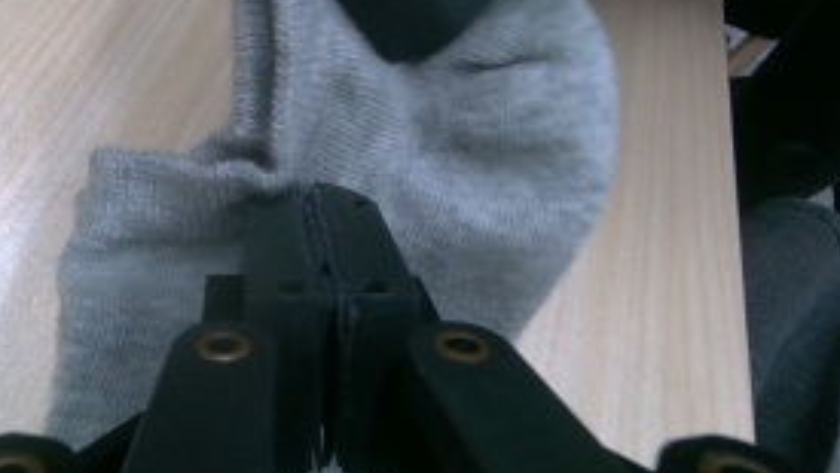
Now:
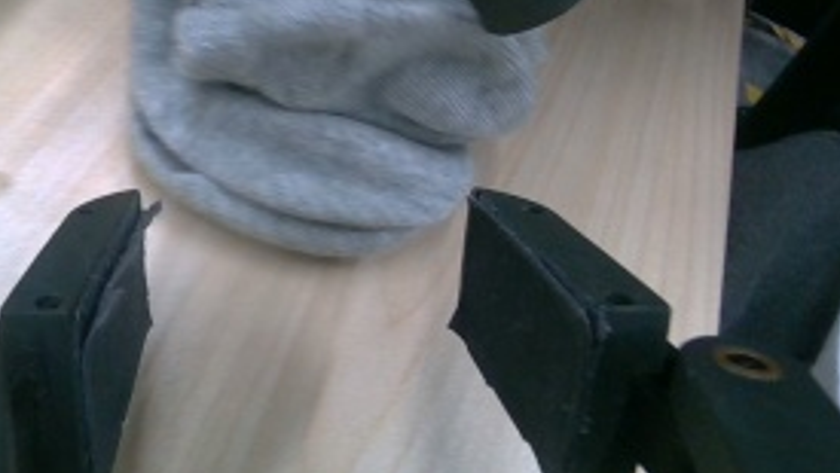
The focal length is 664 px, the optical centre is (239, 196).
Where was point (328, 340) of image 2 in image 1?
out of view
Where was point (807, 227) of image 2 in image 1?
[793, 323]
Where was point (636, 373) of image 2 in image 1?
on the gripper
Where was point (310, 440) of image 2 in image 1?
out of view
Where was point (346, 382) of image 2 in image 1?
out of view
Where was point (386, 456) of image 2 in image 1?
out of view
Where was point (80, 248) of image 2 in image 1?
on the gripper
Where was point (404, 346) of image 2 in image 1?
out of view
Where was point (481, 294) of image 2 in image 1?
on the gripper
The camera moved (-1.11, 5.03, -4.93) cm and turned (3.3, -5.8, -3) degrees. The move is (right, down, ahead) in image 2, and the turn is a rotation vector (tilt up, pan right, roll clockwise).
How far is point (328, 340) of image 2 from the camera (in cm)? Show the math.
Match in image 1: out of view, so can't triangulate
Estimated depth ≈ 12.7 cm
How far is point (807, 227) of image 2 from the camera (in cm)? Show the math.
Match in image 1: (793, 323)
Lens distortion: small
Corrected for the turn = (793, 323) rotated by (-3.3, 5.8, 3) degrees = (918, 412)
Shift in y = 412 - 227 = 185 px
Pixels from centre = 412 - 196 = 216 px
Depth = (focal length × move down - pixels from centre × move ahead) / shift = (664 × 5.03 - 216 × (-4.93)) / 185 = (3339.92 - (-1064.88)) / 185 = 4404.8 / 185 = 23.8 cm
